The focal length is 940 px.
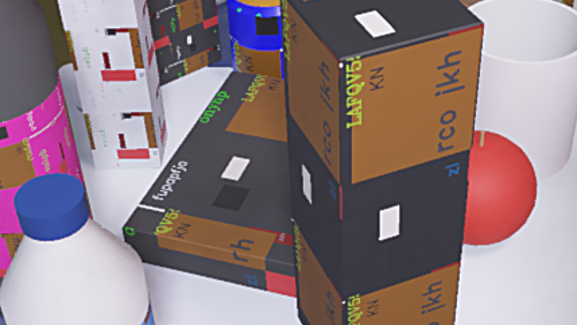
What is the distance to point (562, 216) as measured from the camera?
62.9 cm

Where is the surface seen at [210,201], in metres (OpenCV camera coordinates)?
(-0.050, 0.025, 0.611)

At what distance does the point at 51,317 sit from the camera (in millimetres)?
407

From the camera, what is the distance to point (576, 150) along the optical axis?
2.239 ft

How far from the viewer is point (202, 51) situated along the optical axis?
779 mm

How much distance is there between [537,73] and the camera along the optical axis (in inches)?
23.63

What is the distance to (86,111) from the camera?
2.150 ft

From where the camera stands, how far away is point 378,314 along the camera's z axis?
0.486m

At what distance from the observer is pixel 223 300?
584 mm

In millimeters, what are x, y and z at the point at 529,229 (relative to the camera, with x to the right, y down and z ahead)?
(158, 44, 620)

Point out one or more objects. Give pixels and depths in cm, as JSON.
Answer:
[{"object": "box", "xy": [225, 193], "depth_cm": 61.7}]
